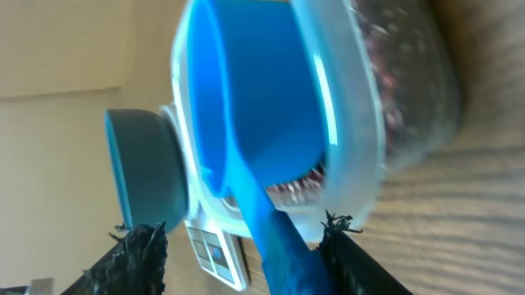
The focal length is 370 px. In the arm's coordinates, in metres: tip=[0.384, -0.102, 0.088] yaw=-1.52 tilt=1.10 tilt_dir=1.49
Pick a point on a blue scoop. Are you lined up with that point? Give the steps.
Blue scoop: at (256, 109)
Spot straight below the gripper: (476, 167)
Error right in the image ≈ -0.034 m
Error up in the image ≈ 0.024 m
Image right, in the arm's axes = (cos(yaw), sin(yaw)) = (cos(-1.52), sin(-1.52)) = (0.051, -0.999)
Image up, in the arm's axes = (-sin(yaw), cos(yaw)) = (0.999, 0.051)
Move = error right * image right + error up * image up = -0.034 * (0.051, -0.999) + 0.024 * (0.999, 0.051) = (0.022, 0.035) m
New position = tip + move = (0.384, -0.102) + (0.022, 0.035) = (0.406, -0.067) m
Distance to move = sqrt(0.022^2 + 0.035^2) = 0.041 m
Lined up (within 0.02 m)? 0.041 >= 0.02, so no
